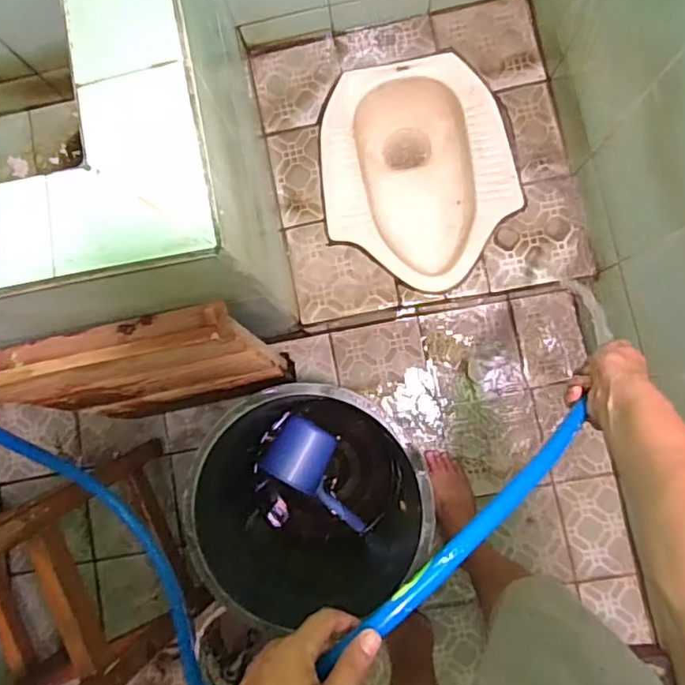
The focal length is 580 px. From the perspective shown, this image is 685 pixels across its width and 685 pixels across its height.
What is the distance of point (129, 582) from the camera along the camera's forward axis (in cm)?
139.6

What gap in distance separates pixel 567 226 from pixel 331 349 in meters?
0.558

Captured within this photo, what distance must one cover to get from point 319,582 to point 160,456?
1.467ft

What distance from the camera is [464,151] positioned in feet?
3.933

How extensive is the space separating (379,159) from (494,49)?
33.2 centimetres

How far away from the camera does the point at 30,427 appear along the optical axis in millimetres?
1369

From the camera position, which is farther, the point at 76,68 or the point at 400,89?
the point at 400,89

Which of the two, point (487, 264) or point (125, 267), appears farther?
point (487, 264)

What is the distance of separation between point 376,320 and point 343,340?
0.092m

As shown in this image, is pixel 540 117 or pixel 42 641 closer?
pixel 540 117

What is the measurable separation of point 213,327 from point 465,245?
629 millimetres

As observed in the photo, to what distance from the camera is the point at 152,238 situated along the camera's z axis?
55.8 cm

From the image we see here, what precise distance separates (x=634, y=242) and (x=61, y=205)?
0.887 metres

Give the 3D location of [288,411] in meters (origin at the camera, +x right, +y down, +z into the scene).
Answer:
(-0.117, 0.144, 1.244)

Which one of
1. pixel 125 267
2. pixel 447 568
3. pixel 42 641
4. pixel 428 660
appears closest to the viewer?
pixel 447 568

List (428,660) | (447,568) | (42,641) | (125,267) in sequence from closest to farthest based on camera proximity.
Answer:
(447,568)
(125,267)
(428,660)
(42,641)

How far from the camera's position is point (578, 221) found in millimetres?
1159

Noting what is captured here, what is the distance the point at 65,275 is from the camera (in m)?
0.561

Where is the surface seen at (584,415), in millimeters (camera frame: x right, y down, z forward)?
(243, 72, 601)

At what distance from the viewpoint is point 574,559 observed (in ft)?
4.154

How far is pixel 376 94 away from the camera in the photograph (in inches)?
47.34

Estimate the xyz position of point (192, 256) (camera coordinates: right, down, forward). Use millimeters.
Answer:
(-148, -85, 560)

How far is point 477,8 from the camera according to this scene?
1.233m
